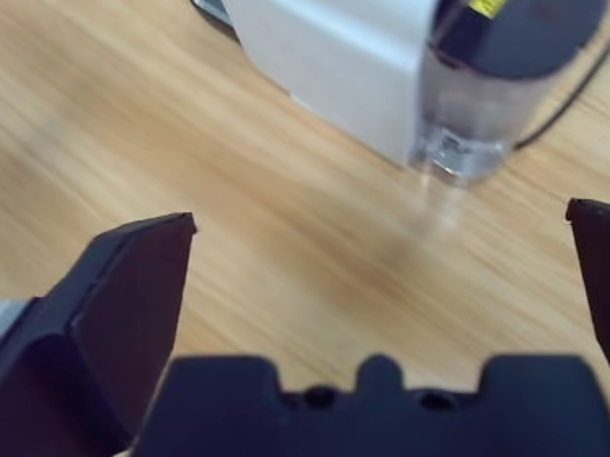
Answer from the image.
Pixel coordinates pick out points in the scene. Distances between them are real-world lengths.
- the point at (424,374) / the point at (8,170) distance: 0.398 meters.
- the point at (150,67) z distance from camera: 0.475 meters.
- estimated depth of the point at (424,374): 0.359 meters.
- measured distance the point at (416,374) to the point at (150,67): 0.362 meters.
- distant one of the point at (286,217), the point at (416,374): The point at (286,217).
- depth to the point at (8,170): 0.466 meters.
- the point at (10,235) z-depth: 0.448 meters.
